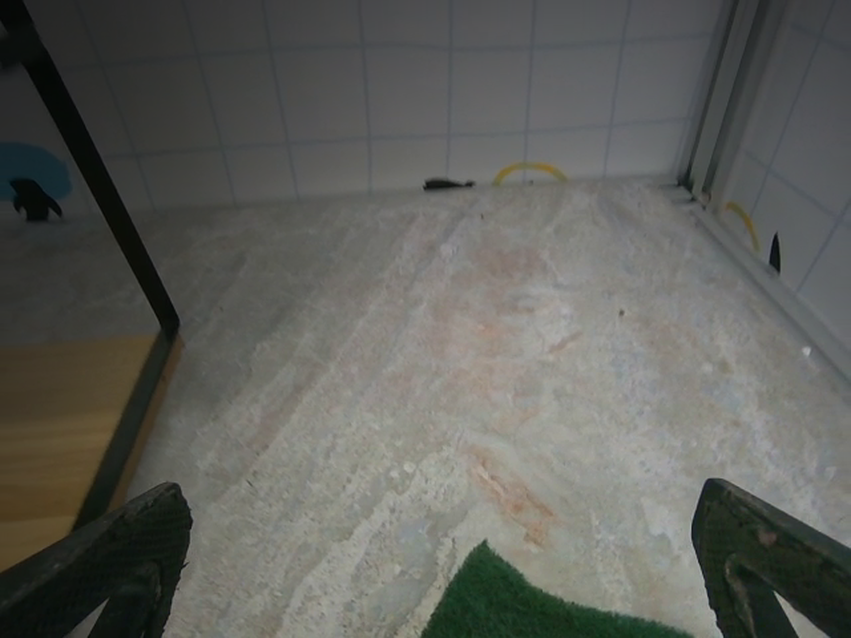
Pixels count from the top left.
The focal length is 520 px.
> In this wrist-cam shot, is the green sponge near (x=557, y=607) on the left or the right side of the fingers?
Right
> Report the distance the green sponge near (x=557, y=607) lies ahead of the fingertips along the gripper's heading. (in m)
Approximately 0.044 metres
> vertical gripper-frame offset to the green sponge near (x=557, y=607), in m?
Down: 0.090 metres
